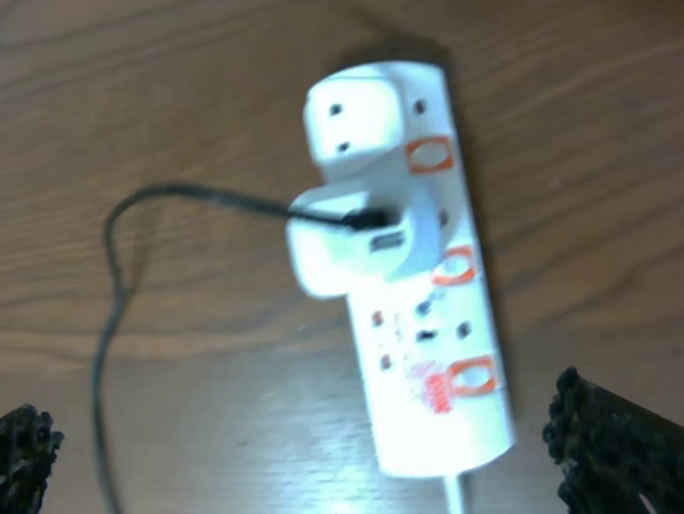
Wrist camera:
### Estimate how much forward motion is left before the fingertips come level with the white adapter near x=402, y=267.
Around 0.122 m to go.

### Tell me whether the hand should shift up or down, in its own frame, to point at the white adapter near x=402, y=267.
Shift down.

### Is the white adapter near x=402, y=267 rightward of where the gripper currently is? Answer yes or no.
Yes.

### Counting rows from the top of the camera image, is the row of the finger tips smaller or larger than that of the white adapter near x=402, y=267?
The row number is larger for the finger tips.

